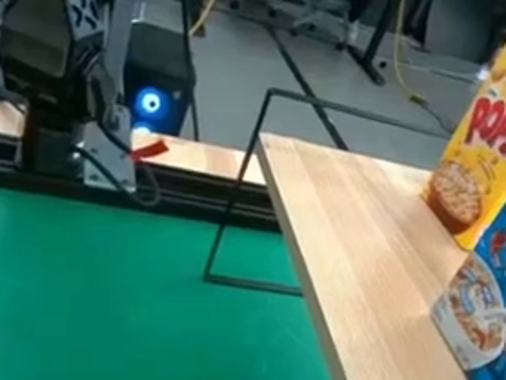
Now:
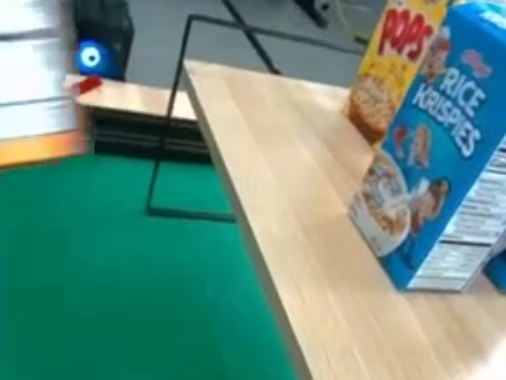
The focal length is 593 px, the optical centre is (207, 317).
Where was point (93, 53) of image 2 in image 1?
[154, 100]
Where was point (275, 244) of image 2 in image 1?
[354, 348]
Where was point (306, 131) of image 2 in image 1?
[384, 217]
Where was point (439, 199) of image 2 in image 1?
out of view
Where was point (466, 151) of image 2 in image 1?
out of view
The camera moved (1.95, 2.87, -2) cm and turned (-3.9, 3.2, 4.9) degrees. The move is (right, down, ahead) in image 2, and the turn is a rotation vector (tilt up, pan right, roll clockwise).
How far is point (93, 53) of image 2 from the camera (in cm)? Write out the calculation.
Same point in image 1: (154, 100)
Lens distortion: small
With the camera's turn undone = (154, 100) rotated by (3.9, -3.2, -4.9) degrees = (98, 58)
Shift in x = 98 - 93 = 5 px, too small to triangulate
Depth: about 189.8 cm
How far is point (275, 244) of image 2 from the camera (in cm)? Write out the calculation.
Same point in image 1: (354, 348)
Lens distortion: small
With the camera's turn undone = (354, 348) rotated by (3.9, -3.2, -4.9) degrees = (320, 296)
Shift in y = 296 - 244 = 52 px
Pixels from centre = 296 - 317 = -21 px
Depth = (focal length * move down - pixels from centre * move ahead) / shift = (593 * 2.87 - (-21) * (-2)) / 52 = (1701.91 - 42) / 52 = 1659.91 / 52 = 31.9 cm
